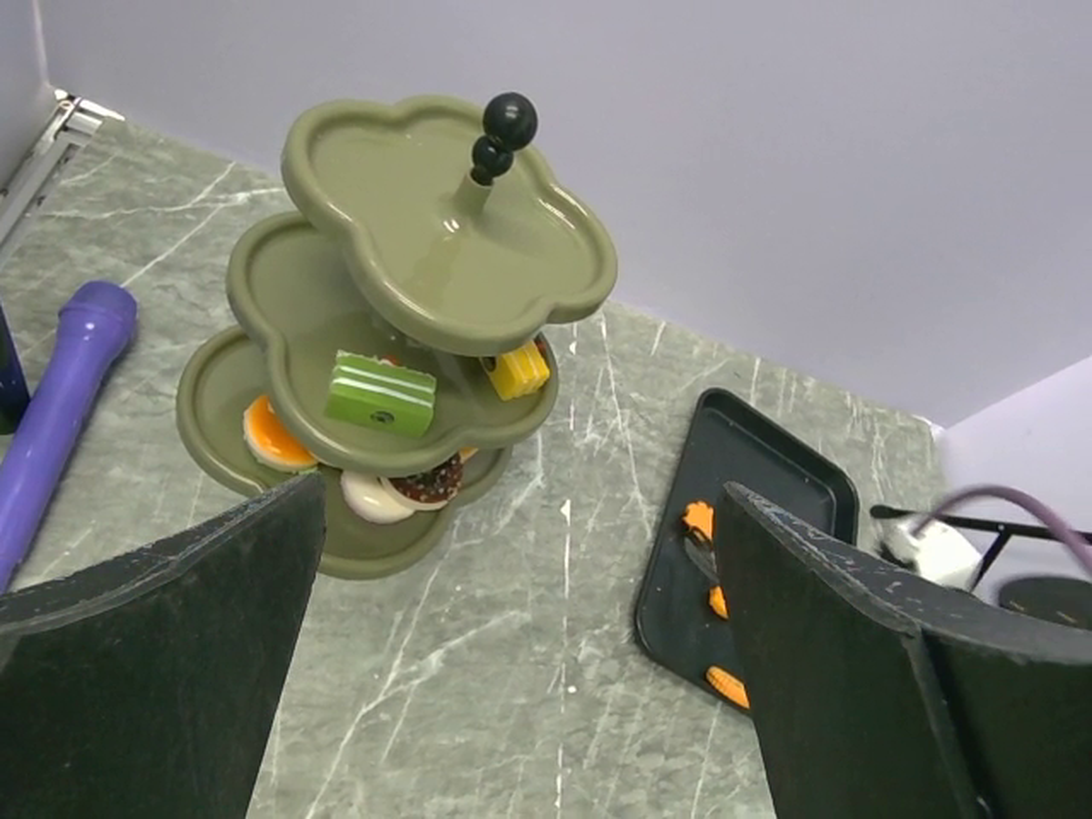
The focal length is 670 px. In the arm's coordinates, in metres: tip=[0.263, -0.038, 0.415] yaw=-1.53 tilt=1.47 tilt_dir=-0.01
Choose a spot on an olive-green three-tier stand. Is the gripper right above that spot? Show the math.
Olive-green three-tier stand: pixel (434, 246)
Where the gripper would land: (272, 726)
Offset right in the image ≈ 0.005 m
Offset up in the image ≈ 0.216 m
Image right, in the arm's axes = (cos(yaw), sin(yaw)) = (cos(-1.53), sin(-1.53)) = (0.041, -0.999)
Image up, in the arm's axes = (-sin(yaw), cos(yaw)) = (0.999, 0.041)
Move = offset right × image right + offset up × image up = 0.005 × (0.041, -0.999) + 0.216 × (0.999, 0.041) = (0.216, 0.004) m
New position = tip + move = (0.263, -0.038) + (0.216, 0.004) = (0.479, -0.034) m
Length of the move = √(0.216² + 0.004²) = 0.216 m
Lined up (within 0.02 m)? 0.216 ≥ 0.02, so no
